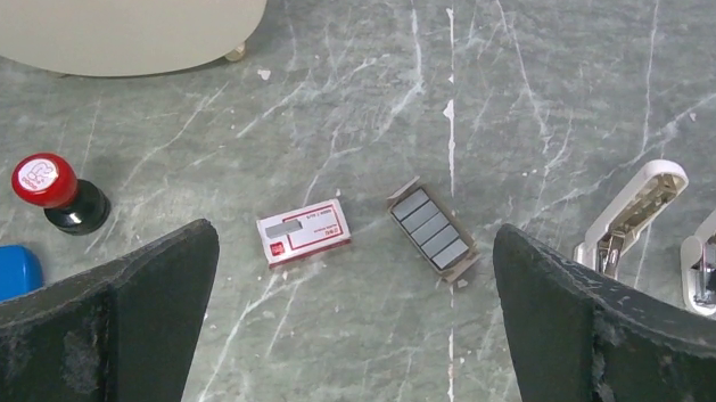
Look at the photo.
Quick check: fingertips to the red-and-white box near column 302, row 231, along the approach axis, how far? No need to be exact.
13 cm
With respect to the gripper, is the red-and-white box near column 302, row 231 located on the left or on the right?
left
